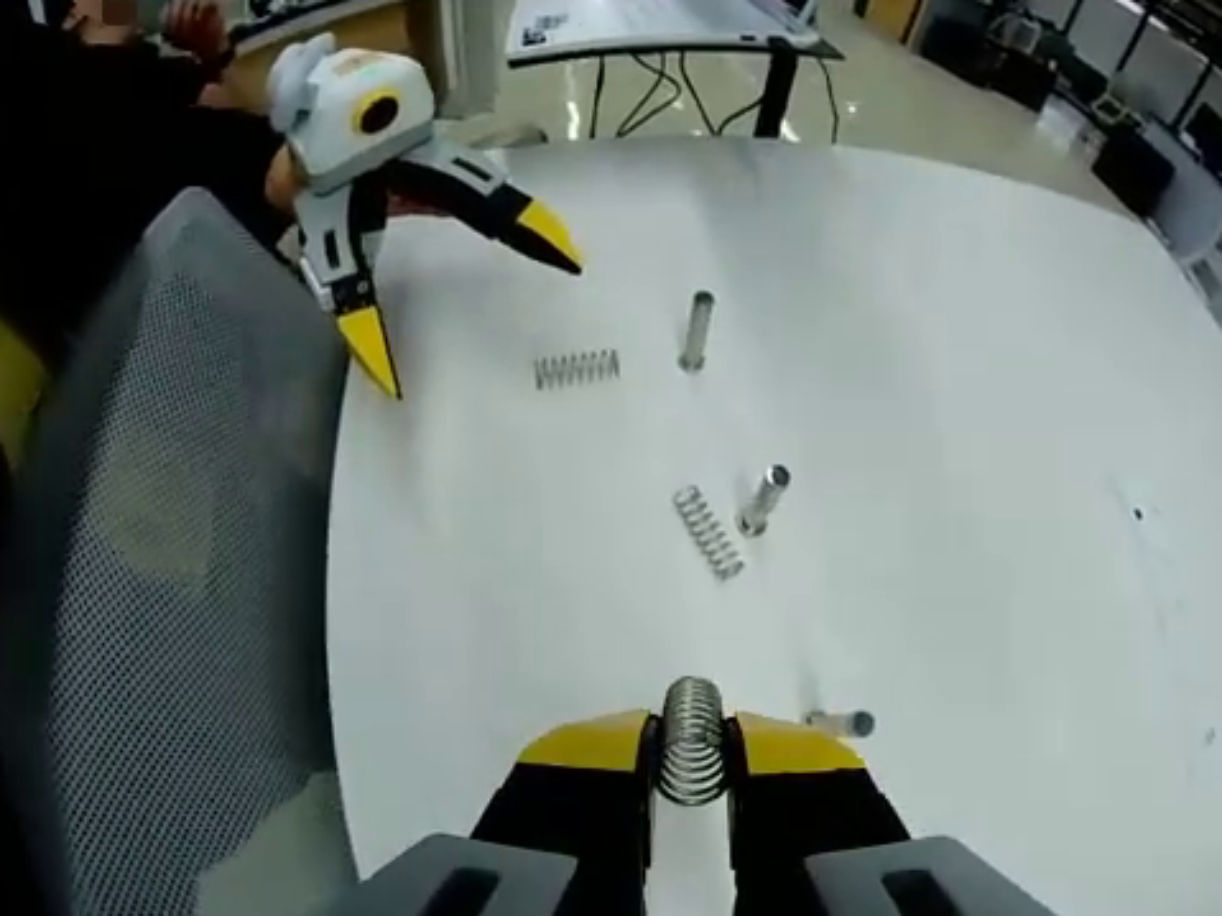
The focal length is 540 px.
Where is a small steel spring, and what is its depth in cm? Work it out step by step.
Position in the image: (707, 534)
Opposite edges: (683, 492), (734, 574)
Size in pixels = √((734 - 683)² + (574 - 492)²) = 97 px
Real size ≈ 5.4 cm
Depth = focal length · real size / size in pixels = 540 · 5.4 / 97 = 30.1 cm
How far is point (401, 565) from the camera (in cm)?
26.4
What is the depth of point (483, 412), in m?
0.31
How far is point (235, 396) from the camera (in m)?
0.23
